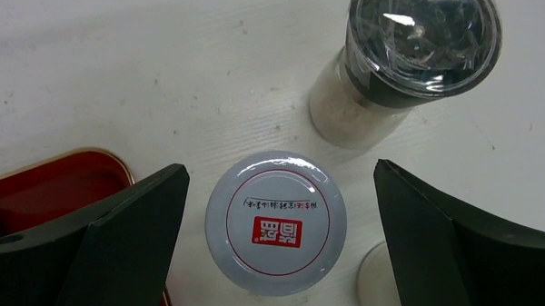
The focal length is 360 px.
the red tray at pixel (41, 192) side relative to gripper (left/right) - left
